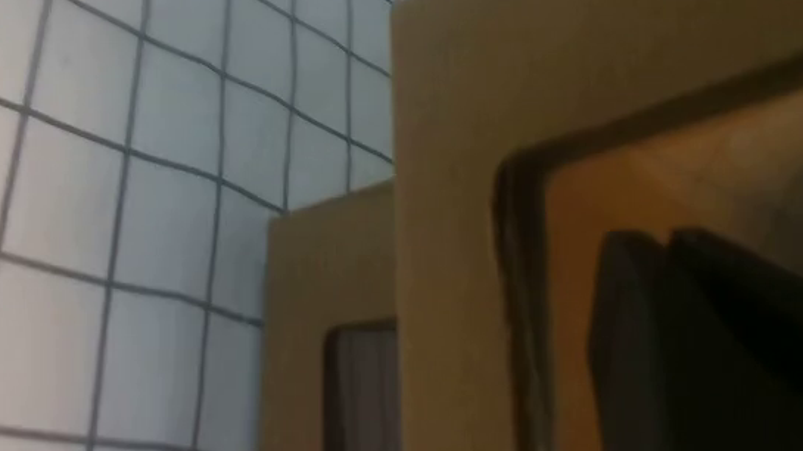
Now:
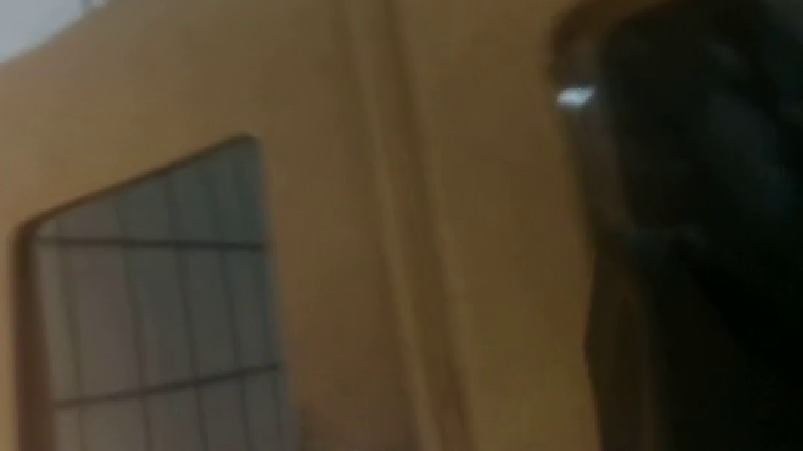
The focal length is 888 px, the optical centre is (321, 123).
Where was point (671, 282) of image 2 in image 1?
on the gripper
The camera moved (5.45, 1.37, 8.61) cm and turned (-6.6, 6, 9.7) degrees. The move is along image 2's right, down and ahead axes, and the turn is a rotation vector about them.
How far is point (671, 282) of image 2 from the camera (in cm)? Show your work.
Match in image 1: it moves with the camera, so can't triangulate
Depth ≈ 9.9 cm
